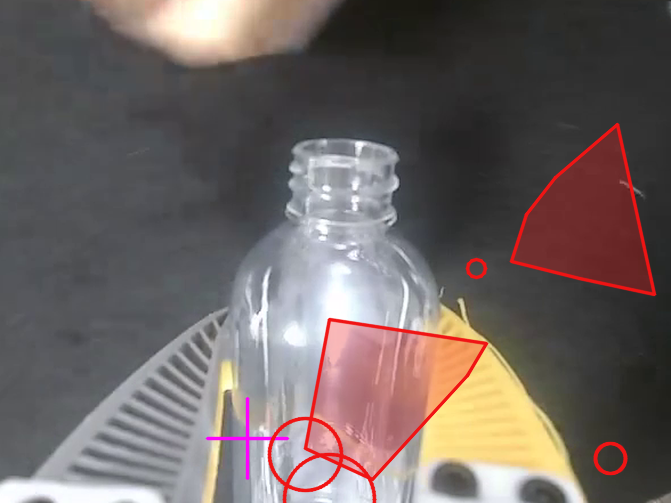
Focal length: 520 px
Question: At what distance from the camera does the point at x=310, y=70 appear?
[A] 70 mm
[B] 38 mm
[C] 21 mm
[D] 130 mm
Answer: D

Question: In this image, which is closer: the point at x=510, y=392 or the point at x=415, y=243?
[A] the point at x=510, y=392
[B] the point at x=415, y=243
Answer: A

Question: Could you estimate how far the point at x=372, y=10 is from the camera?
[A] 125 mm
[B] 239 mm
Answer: A

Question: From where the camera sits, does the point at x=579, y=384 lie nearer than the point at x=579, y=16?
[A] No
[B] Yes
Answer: A

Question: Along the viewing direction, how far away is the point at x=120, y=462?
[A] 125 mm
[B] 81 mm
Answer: B

